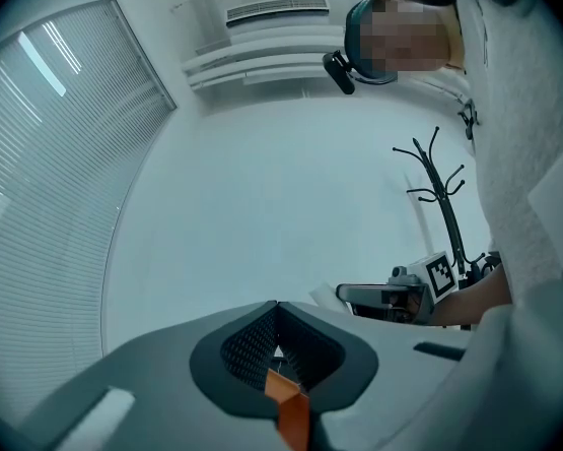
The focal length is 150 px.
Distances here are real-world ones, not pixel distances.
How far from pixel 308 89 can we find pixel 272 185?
1.30 meters

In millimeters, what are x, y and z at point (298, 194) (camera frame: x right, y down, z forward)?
(95, -170, 827)

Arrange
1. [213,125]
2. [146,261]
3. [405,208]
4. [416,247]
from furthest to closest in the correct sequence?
[213,125], [146,261], [405,208], [416,247]

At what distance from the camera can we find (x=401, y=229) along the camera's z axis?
2.214 ft

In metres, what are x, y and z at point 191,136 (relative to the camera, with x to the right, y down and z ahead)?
(-0.846, -0.842, 1.202)

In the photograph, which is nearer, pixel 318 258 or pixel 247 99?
pixel 318 258

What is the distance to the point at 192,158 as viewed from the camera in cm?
108.8

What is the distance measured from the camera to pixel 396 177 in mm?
786

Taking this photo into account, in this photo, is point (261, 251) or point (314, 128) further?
point (314, 128)

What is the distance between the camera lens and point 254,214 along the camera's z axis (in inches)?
32.32

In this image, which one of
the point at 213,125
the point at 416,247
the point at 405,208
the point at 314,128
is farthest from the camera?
the point at 213,125

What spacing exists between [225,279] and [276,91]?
5.999 feet

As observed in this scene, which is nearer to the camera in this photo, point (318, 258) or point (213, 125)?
point (318, 258)

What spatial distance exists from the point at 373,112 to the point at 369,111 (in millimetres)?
37

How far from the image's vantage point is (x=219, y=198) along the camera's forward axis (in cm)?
89.6

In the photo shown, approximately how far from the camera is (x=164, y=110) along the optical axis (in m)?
0.84

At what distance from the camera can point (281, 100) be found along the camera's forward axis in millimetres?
1250

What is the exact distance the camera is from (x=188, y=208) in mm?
907

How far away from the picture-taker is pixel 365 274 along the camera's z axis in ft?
2.07

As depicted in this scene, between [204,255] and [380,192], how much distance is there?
1041 mm

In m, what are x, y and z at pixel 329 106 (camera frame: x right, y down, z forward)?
(0.421, -1.052, 1.123)

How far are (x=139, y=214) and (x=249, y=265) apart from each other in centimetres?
76.7

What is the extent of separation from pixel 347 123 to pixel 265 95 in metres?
0.94
